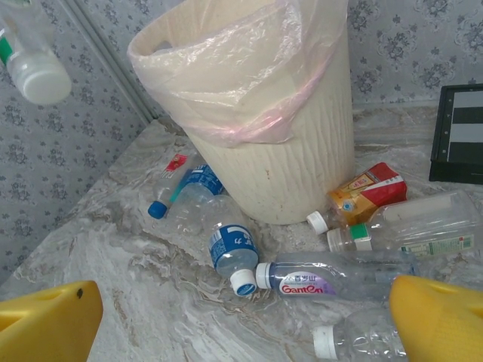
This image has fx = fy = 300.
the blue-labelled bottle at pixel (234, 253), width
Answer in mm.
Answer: approx. 61 mm
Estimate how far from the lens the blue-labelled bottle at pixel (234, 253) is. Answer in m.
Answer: approx. 0.387 m
